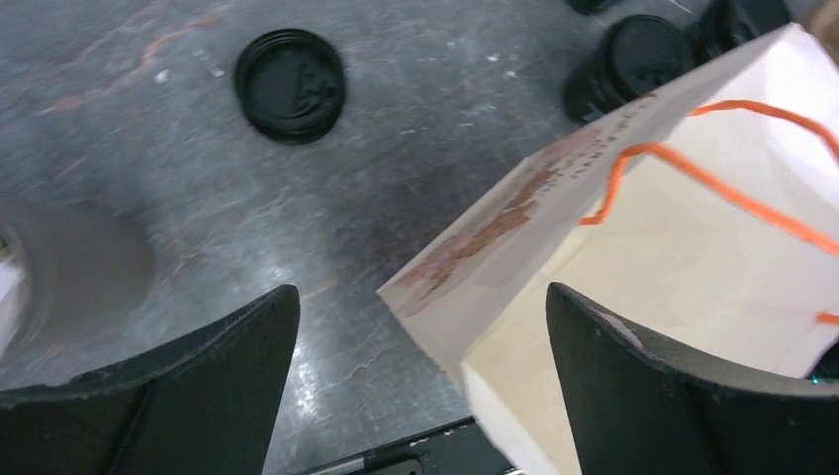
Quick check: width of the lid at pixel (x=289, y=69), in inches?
Around 3.5 inches, I'd say.
